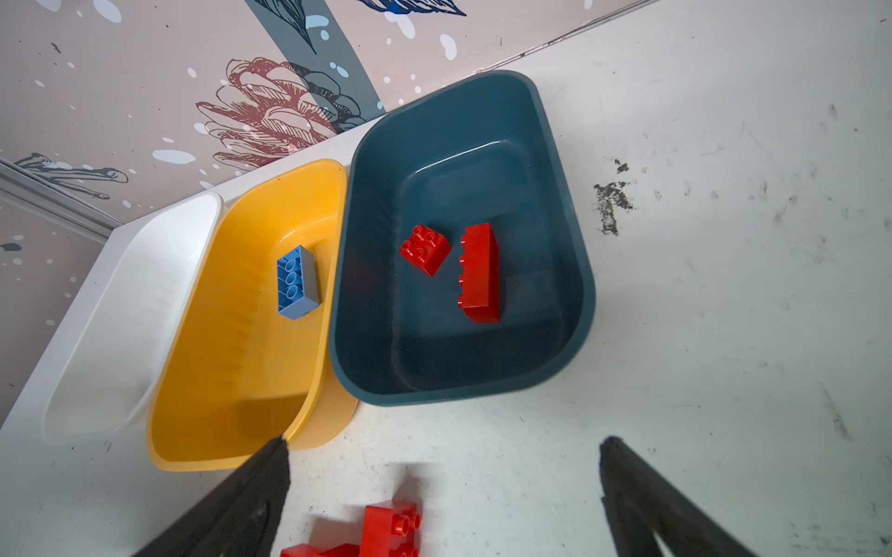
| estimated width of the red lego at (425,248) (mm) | 35 |
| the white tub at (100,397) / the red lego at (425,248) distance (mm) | 382 |
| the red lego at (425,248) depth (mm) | 265 |
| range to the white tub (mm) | 330 |
